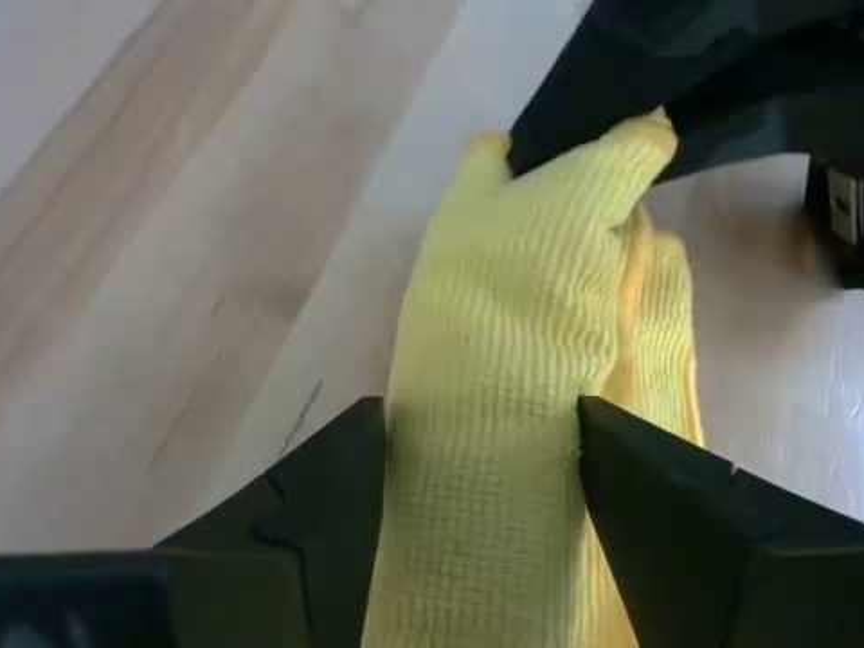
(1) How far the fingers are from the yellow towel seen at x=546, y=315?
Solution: Estimated at 0.9 inches.
